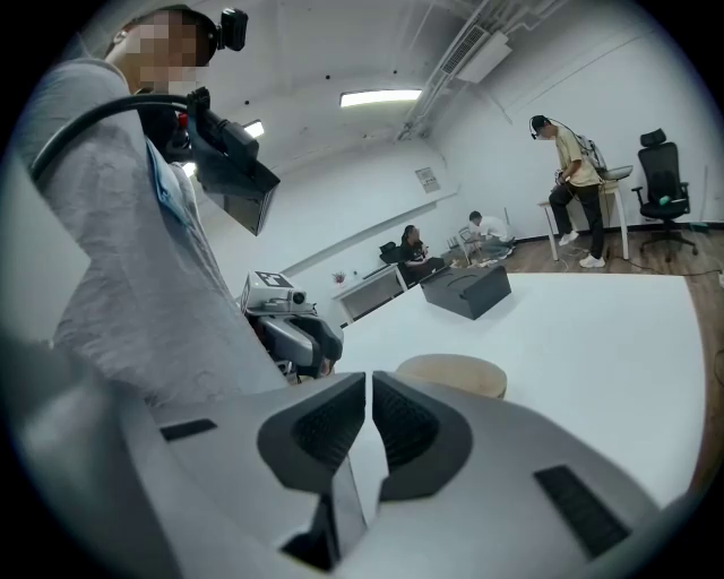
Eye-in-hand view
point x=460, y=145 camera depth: 2.49 meters
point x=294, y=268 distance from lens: 2.75 meters
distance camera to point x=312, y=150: 2.40 meters
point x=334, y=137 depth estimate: 2.32 meters
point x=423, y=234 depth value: 3.17 meters
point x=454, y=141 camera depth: 2.56 meters
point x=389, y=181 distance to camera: 2.91 meters
